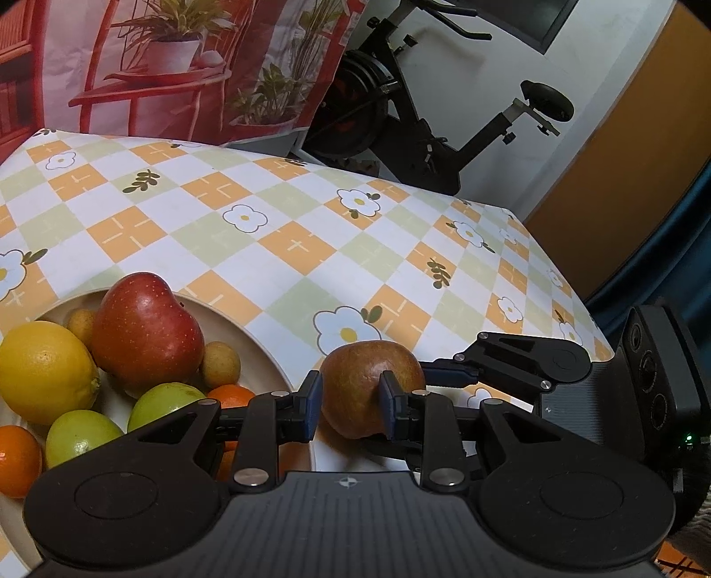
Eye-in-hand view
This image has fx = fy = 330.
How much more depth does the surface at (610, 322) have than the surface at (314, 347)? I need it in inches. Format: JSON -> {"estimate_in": 20.5}
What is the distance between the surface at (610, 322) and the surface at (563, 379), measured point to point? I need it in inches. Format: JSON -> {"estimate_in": 34.2}
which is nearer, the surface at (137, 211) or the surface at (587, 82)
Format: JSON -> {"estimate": "surface at (137, 211)"}
